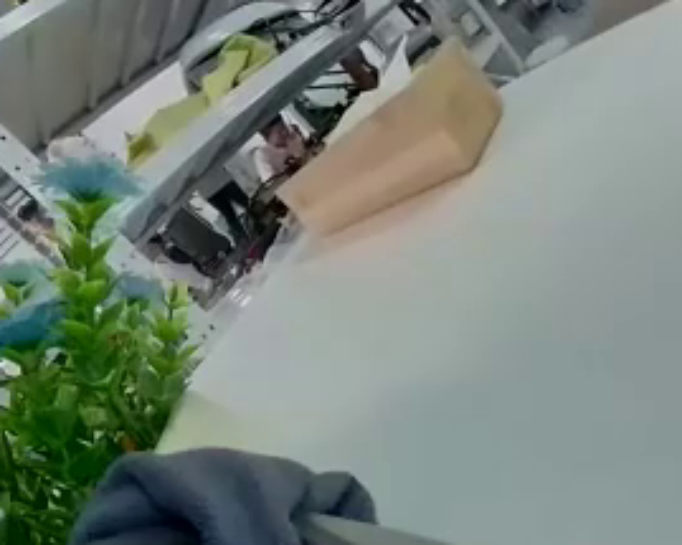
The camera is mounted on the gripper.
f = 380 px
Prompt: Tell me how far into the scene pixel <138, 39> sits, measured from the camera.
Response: The depth is 103.8 cm.

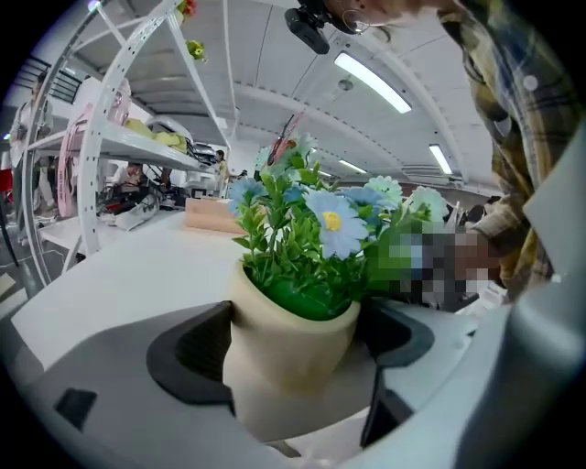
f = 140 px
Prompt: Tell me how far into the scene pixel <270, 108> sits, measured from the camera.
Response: The depth is 257.1 cm.

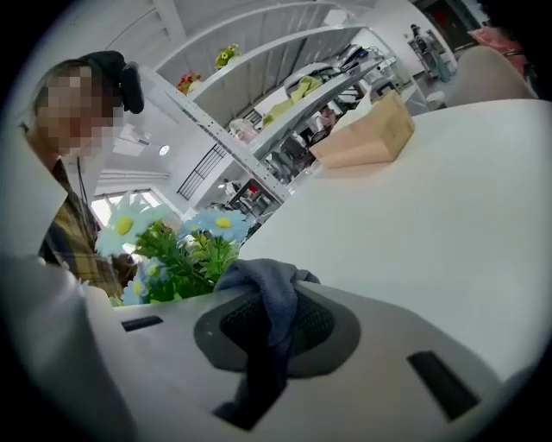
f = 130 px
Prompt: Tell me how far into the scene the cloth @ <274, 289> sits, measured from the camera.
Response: The depth is 8.2 cm.

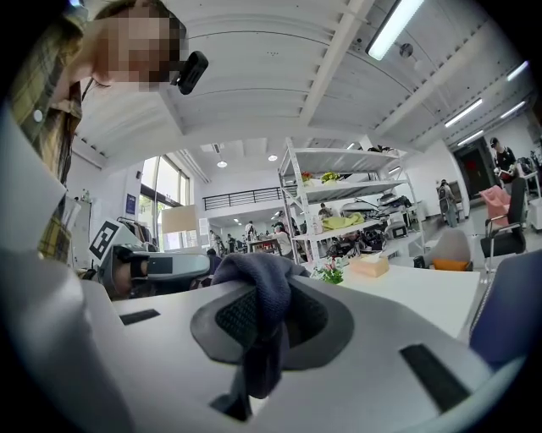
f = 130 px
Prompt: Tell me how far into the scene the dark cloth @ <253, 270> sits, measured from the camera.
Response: The depth is 8.8 cm.

